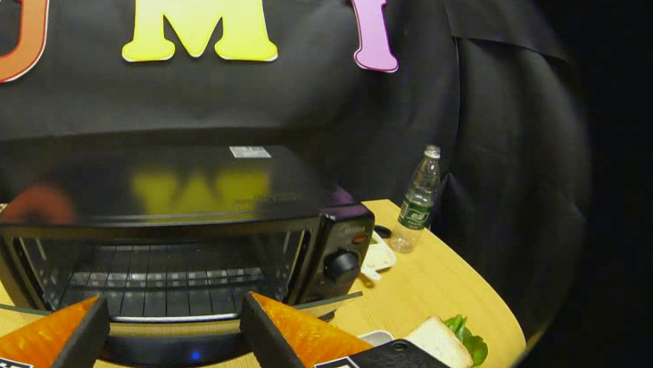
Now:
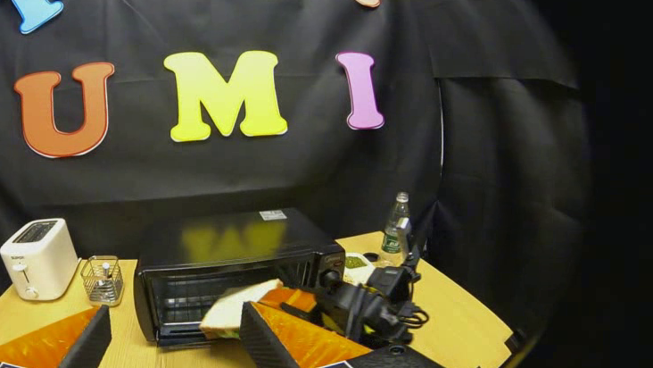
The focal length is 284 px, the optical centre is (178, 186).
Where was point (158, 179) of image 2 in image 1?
[100, 110]
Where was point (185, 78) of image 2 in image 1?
out of view
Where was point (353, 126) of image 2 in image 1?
[362, 64]
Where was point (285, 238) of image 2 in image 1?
[269, 188]
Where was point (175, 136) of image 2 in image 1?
[128, 54]
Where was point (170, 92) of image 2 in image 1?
[127, 6]
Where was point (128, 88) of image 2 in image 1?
[75, 4]
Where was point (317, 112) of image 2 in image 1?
[315, 42]
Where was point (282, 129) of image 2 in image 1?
[270, 54]
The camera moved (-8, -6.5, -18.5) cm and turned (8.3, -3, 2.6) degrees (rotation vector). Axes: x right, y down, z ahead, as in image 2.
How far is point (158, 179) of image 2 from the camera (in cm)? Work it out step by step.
Match in image 1: (100, 110)
Lens distortion: too large to triangulate
Estimated depth ~ 74.7 cm
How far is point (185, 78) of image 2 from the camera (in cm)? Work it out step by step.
Match in image 1: out of view, so can't triangulate
Estimated depth ~ 72.7 cm
